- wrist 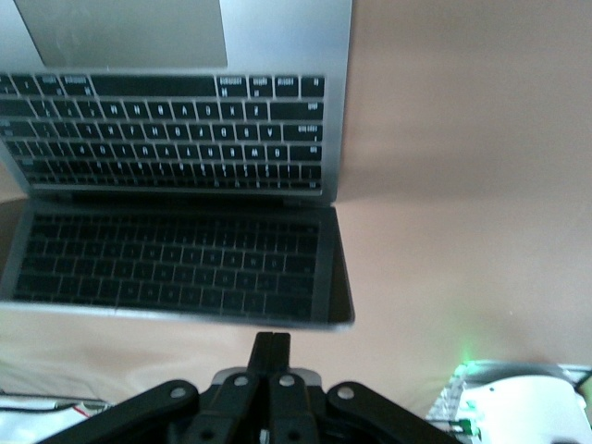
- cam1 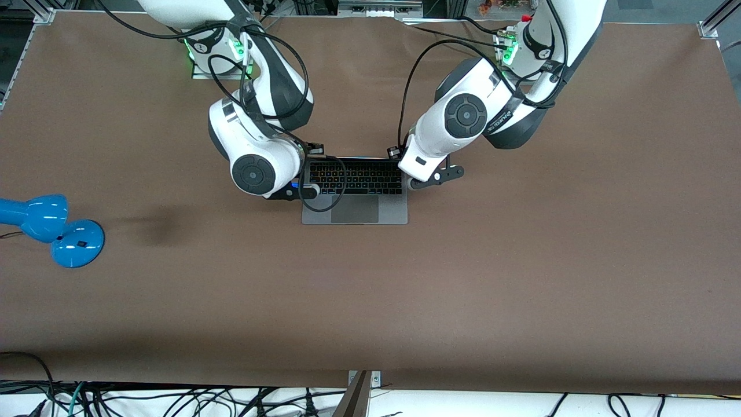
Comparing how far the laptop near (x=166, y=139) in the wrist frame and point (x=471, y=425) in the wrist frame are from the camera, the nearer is the laptop near (x=166, y=139) in the wrist frame.
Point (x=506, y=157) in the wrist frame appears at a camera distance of 30.1 cm.
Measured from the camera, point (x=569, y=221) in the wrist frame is 34.3 cm away.
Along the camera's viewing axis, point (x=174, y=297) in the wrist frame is 25.2 cm out.
